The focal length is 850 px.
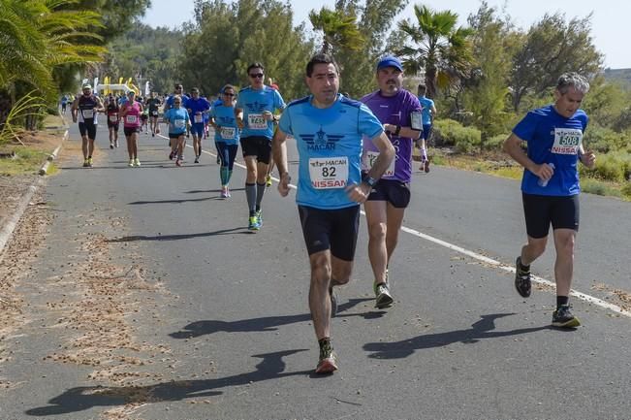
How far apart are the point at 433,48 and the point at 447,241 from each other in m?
24.2

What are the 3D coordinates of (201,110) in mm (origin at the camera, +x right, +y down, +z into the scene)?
(-3100, -2706, 22922)

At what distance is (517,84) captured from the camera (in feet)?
225

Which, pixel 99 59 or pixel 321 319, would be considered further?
pixel 99 59

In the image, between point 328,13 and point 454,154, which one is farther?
point 328,13

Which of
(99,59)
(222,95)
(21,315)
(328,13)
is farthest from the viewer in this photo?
(328,13)

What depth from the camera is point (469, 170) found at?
75.6 ft

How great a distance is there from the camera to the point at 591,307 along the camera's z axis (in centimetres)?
696

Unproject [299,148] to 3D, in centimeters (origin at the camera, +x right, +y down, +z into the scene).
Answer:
(-11, -41, 574)

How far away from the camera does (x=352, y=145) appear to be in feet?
18.4

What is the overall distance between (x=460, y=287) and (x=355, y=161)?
8.39 ft

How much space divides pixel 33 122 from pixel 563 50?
46674 mm

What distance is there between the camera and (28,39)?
43.3ft

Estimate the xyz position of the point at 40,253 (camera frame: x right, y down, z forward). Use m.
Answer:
(-3.08, 0.49, 9.45)

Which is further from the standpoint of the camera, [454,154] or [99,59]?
[454,154]

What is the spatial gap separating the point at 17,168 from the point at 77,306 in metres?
13.0

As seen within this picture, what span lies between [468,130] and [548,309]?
29142 millimetres

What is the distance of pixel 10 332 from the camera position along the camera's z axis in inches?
247

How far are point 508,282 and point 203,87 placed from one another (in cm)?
5969

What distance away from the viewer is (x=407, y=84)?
45531 millimetres

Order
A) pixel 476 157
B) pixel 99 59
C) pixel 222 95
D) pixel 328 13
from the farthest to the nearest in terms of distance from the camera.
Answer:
pixel 328 13, pixel 476 157, pixel 99 59, pixel 222 95

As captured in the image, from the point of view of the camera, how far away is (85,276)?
26.9ft

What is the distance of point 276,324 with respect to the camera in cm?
650
